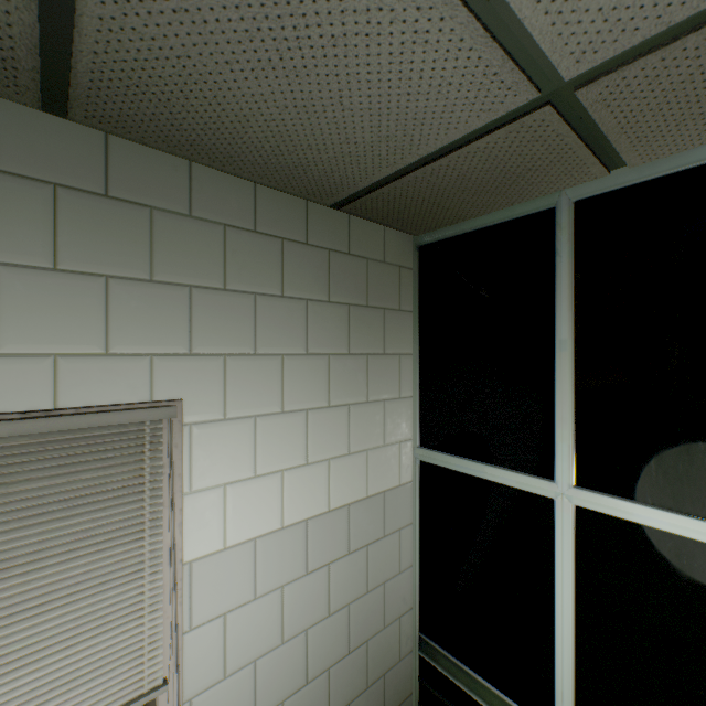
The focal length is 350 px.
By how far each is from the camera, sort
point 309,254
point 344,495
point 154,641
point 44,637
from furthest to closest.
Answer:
1. point 344,495
2. point 309,254
3. point 154,641
4. point 44,637

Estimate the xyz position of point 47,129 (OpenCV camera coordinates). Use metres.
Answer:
(-0.89, -0.65, 1.03)

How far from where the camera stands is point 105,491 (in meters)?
1.08

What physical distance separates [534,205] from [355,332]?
99cm

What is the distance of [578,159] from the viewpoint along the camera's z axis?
48.9 inches

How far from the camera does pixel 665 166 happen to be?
1230 mm

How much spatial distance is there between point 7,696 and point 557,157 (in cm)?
230

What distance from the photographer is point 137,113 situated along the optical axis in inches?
39.5

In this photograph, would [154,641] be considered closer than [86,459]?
No

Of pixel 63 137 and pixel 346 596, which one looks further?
pixel 346 596

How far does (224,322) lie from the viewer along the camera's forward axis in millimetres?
1360

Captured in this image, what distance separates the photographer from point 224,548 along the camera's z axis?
4.46ft

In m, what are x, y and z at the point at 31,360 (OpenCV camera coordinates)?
(-0.91, 0.02, 1.00)

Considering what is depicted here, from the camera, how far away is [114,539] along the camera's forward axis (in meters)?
1.10

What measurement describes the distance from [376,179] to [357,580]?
6.22 ft

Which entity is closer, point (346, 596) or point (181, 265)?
point (181, 265)

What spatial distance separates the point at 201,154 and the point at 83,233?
1.50 ft

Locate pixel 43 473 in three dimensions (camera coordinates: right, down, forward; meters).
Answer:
(-0.87, 0.34, 0.99)

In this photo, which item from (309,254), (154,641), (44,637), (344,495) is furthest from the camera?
(344,495)

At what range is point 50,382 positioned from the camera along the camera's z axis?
3.38 ft

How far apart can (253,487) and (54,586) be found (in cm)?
63

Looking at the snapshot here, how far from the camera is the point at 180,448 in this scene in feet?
4.06

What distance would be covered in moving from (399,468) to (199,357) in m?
1.27
